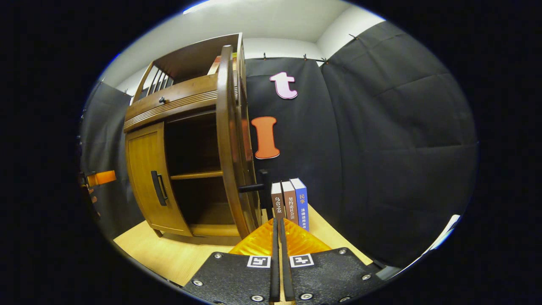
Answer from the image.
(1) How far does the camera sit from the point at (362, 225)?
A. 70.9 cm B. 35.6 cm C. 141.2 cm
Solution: A. 70.9 cm
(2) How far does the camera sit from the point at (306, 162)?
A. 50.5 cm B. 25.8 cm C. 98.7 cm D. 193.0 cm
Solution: C. 98.7 cm
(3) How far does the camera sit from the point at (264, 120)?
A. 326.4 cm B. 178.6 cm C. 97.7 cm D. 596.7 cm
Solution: C. 97.7 cm
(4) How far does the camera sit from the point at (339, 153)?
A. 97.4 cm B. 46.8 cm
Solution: A. 97.4 cm
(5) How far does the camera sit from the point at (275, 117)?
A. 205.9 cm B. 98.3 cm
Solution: B. 98.3 cm
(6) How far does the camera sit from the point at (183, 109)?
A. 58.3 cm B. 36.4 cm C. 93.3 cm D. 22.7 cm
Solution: B. 36.4 cm
